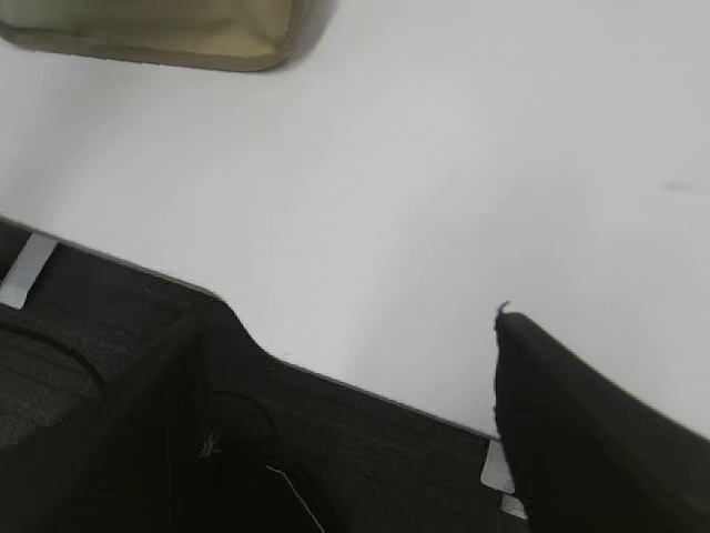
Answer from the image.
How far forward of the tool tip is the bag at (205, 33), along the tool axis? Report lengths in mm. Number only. 307
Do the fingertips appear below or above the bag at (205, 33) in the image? below
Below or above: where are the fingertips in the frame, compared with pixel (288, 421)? above
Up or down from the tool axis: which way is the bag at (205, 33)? up
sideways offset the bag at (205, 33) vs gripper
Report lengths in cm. 9.5 to the left
